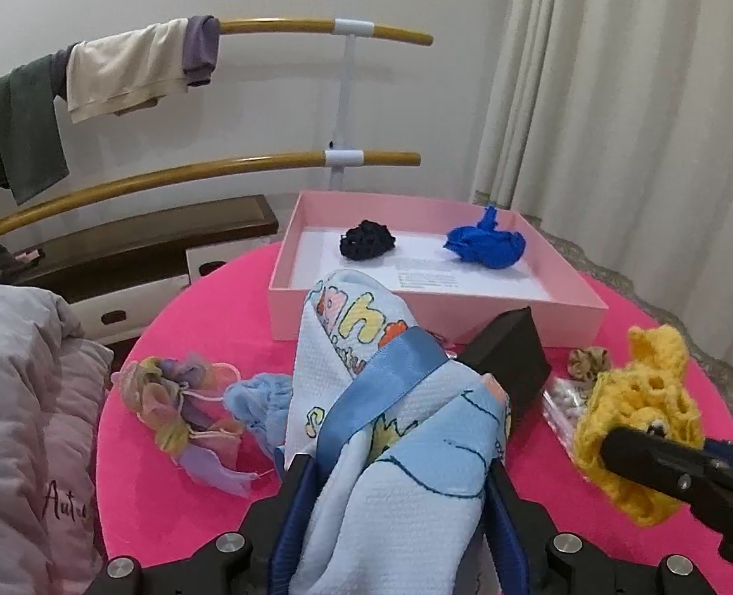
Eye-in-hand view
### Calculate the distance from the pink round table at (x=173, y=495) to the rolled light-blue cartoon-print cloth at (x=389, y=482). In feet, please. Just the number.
0.6

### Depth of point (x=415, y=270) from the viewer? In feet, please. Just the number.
1.5

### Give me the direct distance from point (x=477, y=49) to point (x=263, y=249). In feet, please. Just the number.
5.8

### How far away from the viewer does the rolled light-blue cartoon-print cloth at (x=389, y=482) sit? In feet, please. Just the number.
0.3

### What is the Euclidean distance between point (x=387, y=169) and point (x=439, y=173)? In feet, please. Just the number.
1.0

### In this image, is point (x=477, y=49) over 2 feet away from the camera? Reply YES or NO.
YES

